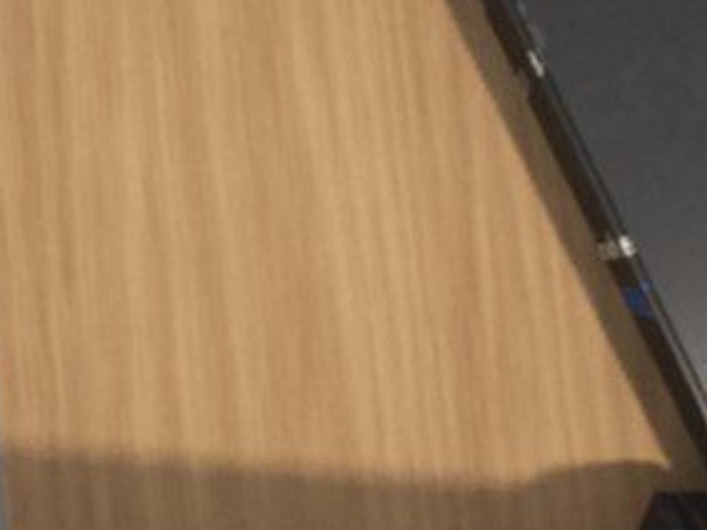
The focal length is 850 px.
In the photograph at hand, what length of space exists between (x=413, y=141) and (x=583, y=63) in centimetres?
2.6

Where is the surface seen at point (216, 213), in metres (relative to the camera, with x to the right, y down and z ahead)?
(-0.020, -0.008, 0.124)

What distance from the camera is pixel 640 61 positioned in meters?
0.109

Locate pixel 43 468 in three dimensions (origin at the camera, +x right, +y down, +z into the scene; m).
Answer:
(-0.046, 0.031, 0.124)

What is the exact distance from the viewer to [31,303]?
0.125 m

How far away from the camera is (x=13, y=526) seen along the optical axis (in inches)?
4.88

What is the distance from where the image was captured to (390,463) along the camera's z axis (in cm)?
12.1

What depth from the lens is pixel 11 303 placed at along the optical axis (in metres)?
0.125

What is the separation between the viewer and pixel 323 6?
4.89 inches

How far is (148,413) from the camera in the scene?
12.3 cm

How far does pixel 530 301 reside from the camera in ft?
0.397

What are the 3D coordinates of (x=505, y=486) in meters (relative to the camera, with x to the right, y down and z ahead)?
(0.021, 0.031, 0.120)

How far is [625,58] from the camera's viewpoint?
109mm
